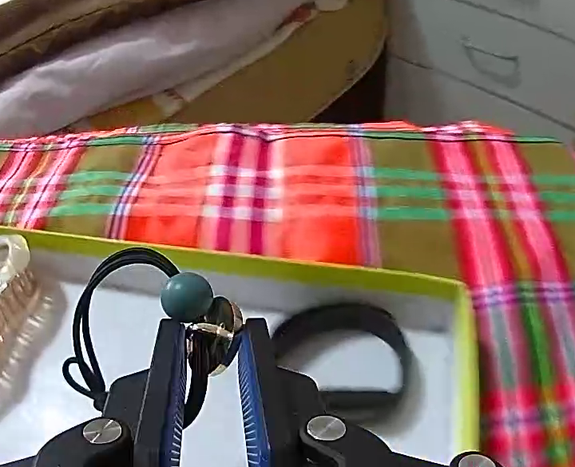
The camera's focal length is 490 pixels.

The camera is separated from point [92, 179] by 28.6 cm.
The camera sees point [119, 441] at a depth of 7.2 cm.
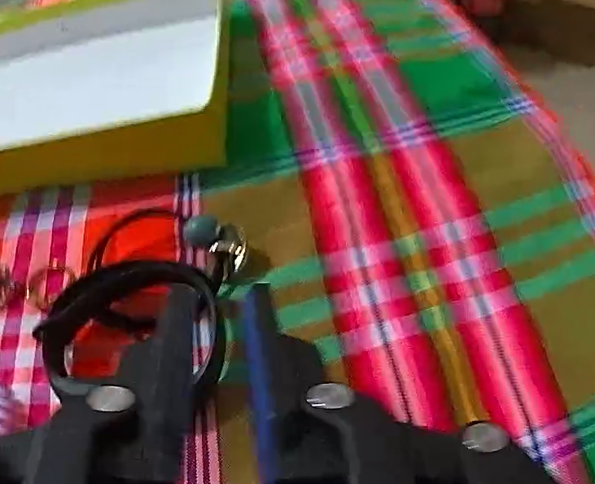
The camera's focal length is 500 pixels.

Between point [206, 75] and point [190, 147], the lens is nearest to point [190, 147].
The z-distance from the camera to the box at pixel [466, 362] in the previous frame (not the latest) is 17.9 cm.
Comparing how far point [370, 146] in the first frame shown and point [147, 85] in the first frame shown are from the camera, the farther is point [147, 85] in the first frame shown.
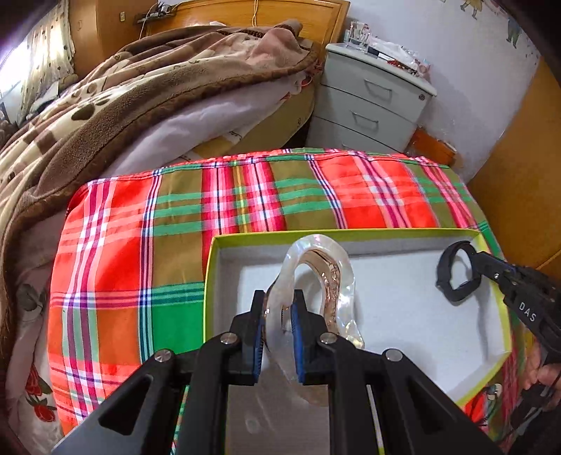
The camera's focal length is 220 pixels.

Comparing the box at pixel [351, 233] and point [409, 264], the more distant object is point [409, 264].
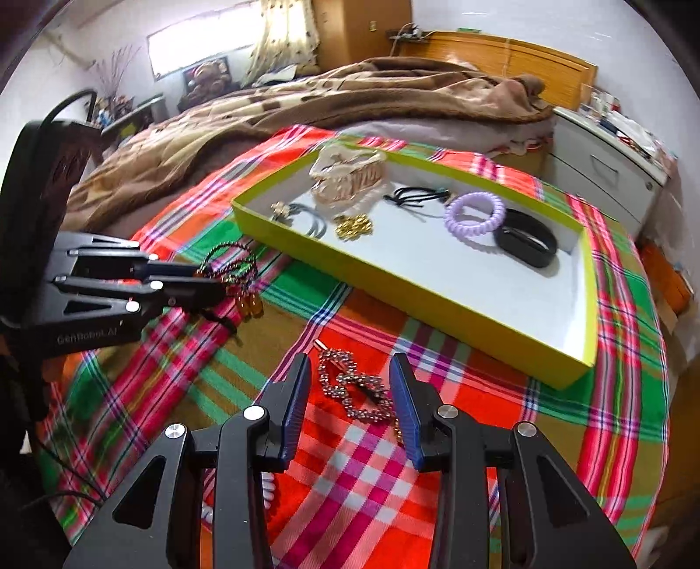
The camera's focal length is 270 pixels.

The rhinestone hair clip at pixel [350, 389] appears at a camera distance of 13.4 cm.
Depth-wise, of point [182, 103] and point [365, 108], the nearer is point [365, 108].
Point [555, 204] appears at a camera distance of 22.7 cm.
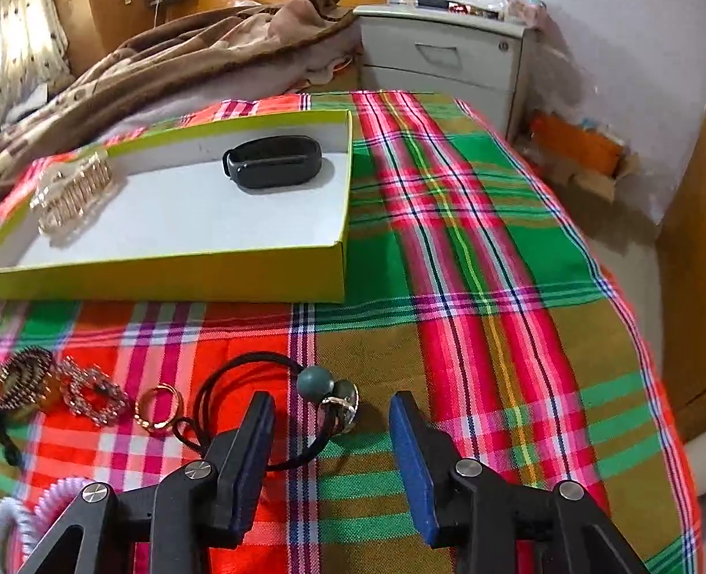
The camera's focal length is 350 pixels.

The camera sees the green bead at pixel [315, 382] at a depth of 12.0 cm.
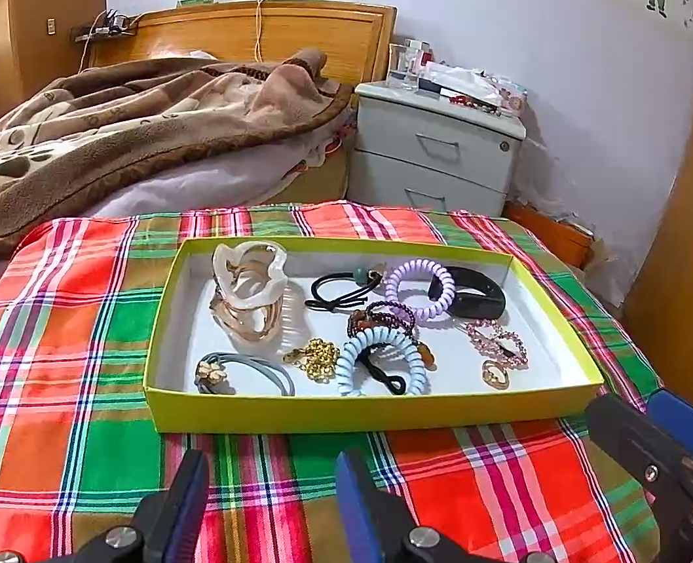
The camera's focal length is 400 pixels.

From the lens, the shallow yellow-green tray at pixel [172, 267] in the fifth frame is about 13.8 cm away.
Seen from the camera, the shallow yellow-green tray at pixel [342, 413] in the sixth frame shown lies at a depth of 18.7 cm.
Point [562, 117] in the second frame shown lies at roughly 91.9 cm from the camera.
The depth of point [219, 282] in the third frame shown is 13.4 cm.
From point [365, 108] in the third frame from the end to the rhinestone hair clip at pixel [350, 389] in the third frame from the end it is 58.6 cm.
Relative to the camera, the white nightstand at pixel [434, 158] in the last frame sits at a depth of 91.6 cm.
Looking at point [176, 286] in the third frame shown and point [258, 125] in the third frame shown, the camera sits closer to point [176, 286] in the third frame shown.
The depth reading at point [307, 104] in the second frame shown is 23.4 cm.
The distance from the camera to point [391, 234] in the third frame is 15.1 cm.
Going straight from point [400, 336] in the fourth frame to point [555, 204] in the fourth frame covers 25.2 cm.
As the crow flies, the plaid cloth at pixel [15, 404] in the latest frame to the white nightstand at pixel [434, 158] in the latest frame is 92.4 cm.
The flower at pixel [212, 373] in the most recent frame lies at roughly 20.0 cm from the camera.
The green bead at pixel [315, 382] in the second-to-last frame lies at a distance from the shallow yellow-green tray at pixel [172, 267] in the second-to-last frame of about 7.9 cm.
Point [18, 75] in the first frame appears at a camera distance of 45.4 cm.
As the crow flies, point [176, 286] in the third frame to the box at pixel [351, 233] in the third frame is 12.9 cm.
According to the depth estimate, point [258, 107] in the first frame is 69.7 cm from the camera.
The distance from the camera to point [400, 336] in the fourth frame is 15.4 cm.
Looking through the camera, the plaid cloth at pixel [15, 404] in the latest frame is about 16.9 cm away.
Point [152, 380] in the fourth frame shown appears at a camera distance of 14.1 cm.
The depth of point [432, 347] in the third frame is 13.1 cm.
